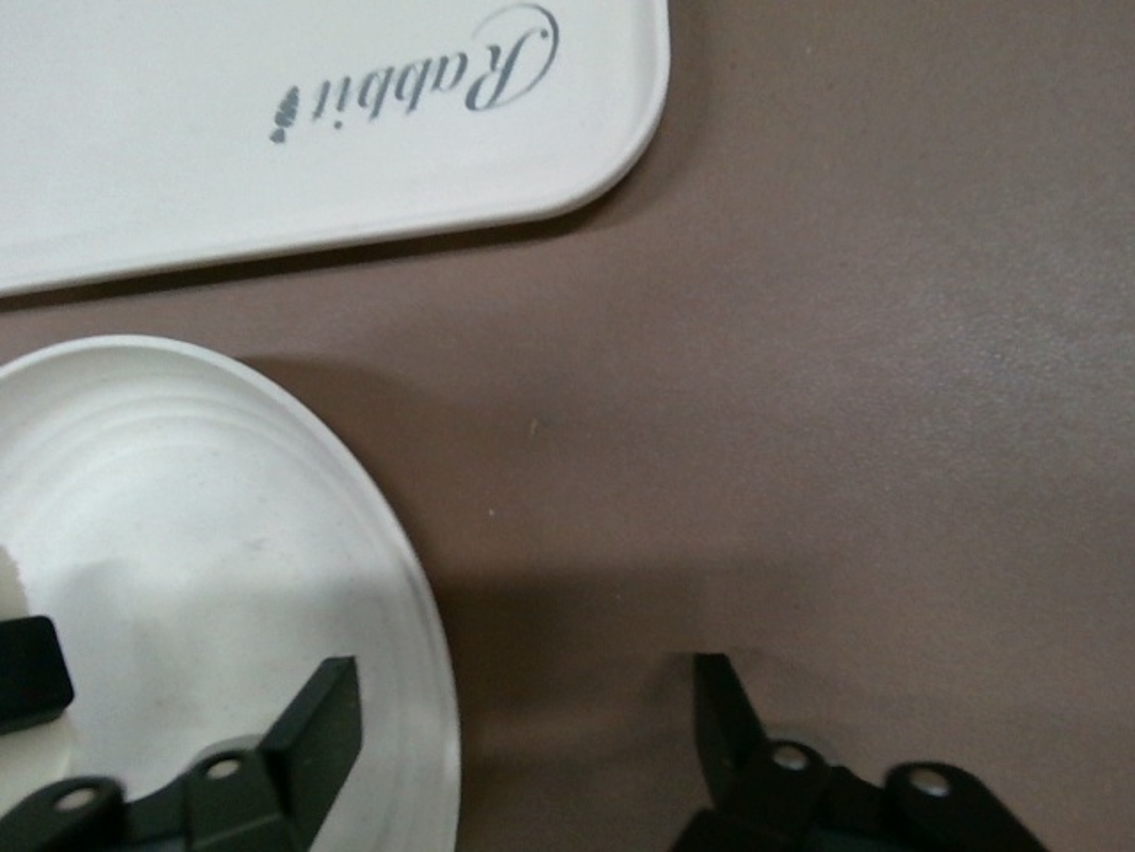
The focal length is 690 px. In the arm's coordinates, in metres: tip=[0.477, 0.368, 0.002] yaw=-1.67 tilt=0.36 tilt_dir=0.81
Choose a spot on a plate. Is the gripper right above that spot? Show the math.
Plate: at (206, 545)
Where the gripper would land: (531, 674)
Offset right in the picture ≈ -0.092 m
Offset up in the picture ≈ 0.030 m
Picture right, in the arm's axes = (cos(yaw), sin(yaw)) = (cos(-1.67), sin(-1.67)) = (-0.099, -0.995)
Picture up, in the arm's axes = (-sin(yaw), cos(yaw)) = (0.995, -0.099)
Move = offset right × picture right + offset up × picture up = -0.092 × (-0.099, -0.995) + 0.030 × (0.995, -0.099) = (0.039, 0.089) m
New position = tip + move = (0.477, 0.368) + (0.039, 0.089) = (0.516, 0.457) m
Length of the move = √(0.039² + 0.089²) = 0.097 m
Lined up (within 0.02 m)? 0.097 ≥ 0.02, so no
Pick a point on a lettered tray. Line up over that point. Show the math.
Lettered tray: at (203, 132)
Where the gripper would land: (531, 674)
Offset right in the picture ≈ -0.101 m
Offset up in the picture ≈ 0.153 m
Picture right, in the arm's axes = (cos(yaw), sin(yaw)) = (cos(-1.67), sin(-1.67)) = (-0.099, -0.995)
Picture up, in the arm's axes = (-sin(yaw), cos(yaw)) = (0.995, -0.099)
Move = offset right × picture right + offset up × picture up = -0.101 × (-0.099, -0.995) + 0.153 × (0.995, -0.099) = (0.162, 0.085) m
New position = tip + move = (0.477, 0.368) + (0.162, 0.085) = (0.639, 0.453) m
Length of the move = √(0.162² + 0.085²) = 0.183 m
Lined up already (within 0.02 m)? 0.183 ≥ 0.02, so no
